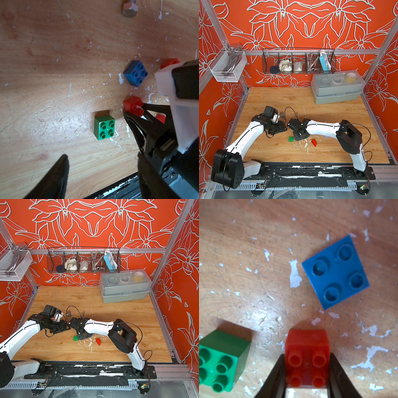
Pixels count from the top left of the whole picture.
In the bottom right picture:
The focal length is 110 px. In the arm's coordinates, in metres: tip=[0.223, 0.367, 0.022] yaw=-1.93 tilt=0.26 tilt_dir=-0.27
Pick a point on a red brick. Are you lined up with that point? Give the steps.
Red brick: pixel (306, 345)
Where the gripper would land: (307, 359)
Offset right in the picture ≈ -0.001 m
Offset up in the picture ≈ 0.023 m
Picture right, in the arm's axes = (cos(yaw), sin(yaw)) = (cos(-1.93), sin(-1.93)) = (-0.352, -0.936)
Picture up, in the arm's axes = (-sin(yaw), cos(yaw)) = (0.936, -0.352)
Move = offset right × picture right + offset up × picture up = -0.001 × (-0.352, -0.936) + 0.023 × (0.936, -0.352) = (0.022, -0.007) m
New position = tip + move = (0.223, 0.367) + (0.022, -0.007) = (0.245, 0.360) m
Distance to move = √(0.022² + (-0.007)²) = 0.023 m
Lined up (within 0.02 m)? 0.023 ≥ 0.02, so no
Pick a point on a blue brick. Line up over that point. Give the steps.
Blue brick: pixel (335, 272)
Where the gripper would land: (307, 359)
Offset right in the picture ≈ 0.016 m
Offset up in the picture ≈ 0.068 m
Picture right, in the arm's axes = (cos(yaw), sin(yaw)) = (cos(-1.93), sin(-1.93)) = (-0.352, -0.936)
Picture up, in the arm's axes = (-sin(yaw), cos(yaw)) = (0.936, -0.352)
Move = offset right × picture right + offset up × picture up = 0.016 × (-0.352, -0.936) + 0.068 × (0.936, -0.352) = (0.058, -0.039) m
New position = tip + move = (0.223, 0.367) + (0.058, -0.039) = (0.281, 0.328) m
Distance to move = √(0.058² + (-0.039)²) = 0.070 m
Lined up before the move (within 0.02 m)? 0.070 ≥ 0.02, so no
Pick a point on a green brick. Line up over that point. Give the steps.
Green brick: pixel (220, 359)
Where the gripper would land: (307, 359)
Offset right in the picture ≈ -0.063 m
Offset up in the picture ≈ 0.011 m
Picture right, in the arm's axes = (cos(yaw), sin(yaw)) = (cos(-1.93), sin(-1.93)) = (-0.352, -0.936)
Picture up, in the arm's axes = (-sin(yaw), cos(yaw)) = (0.936, -0.352)
Move = offset right × picture right + offset up × picture up = -0.063 × (-0.352, -0.936) + 0.011 × (0.936, -0.352) = (0.032, 0.055) m
New position = tip + move = (0.223, 0.367) + (0.032, 0.055) = (0.255, 0.422) m
Distance to move = √(0.032² + 0.055²) = 0.064 m
Lined up before the move (within 0.02 m)? 0.064 ≥ 0.02, so no
